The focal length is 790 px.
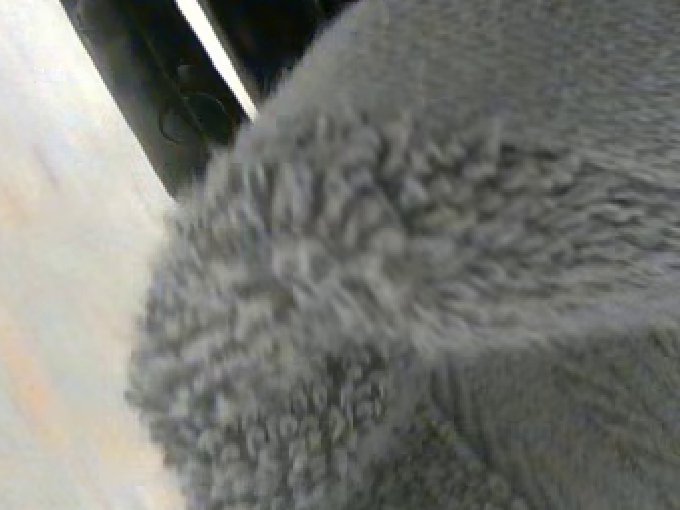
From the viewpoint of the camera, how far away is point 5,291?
0.578 m

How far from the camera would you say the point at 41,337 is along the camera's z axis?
0.565 m

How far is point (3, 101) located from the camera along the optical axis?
0.631 meters

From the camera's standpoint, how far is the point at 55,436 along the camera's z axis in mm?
540

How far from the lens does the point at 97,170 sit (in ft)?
1.994

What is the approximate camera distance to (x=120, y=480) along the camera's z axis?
0.528m

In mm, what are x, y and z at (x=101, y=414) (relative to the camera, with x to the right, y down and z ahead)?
(-154, 104, 544)

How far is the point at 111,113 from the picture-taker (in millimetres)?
622

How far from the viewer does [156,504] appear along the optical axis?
20.53 inches

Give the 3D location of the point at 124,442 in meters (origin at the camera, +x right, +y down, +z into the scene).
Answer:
(-0.138, 0.121, 0.537)

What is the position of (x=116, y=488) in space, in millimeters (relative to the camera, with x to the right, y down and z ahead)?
(-140, 147, 527)

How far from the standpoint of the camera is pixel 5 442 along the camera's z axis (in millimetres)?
540
